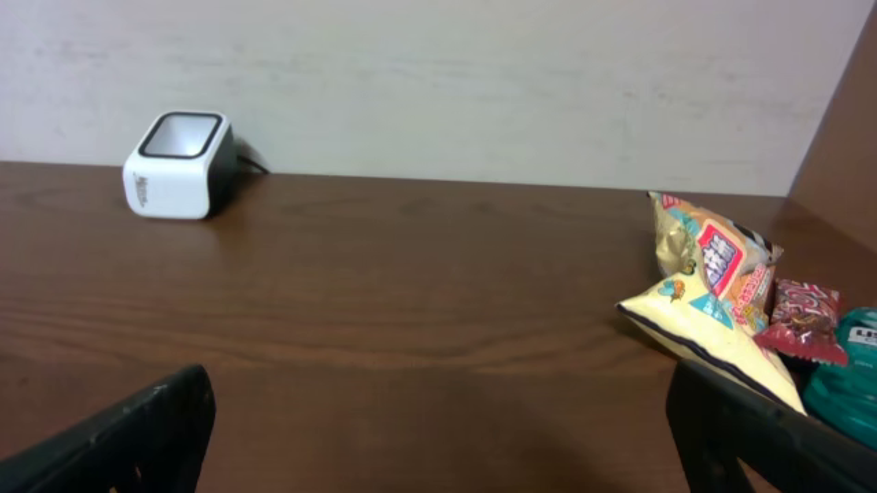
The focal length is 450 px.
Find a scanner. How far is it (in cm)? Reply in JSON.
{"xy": [177, 163], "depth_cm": 46.2}
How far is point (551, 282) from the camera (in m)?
0.42
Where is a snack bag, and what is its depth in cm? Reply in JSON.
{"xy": [713, 301], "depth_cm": 31.6}
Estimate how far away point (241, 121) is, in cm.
57.5
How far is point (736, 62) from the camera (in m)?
0.55
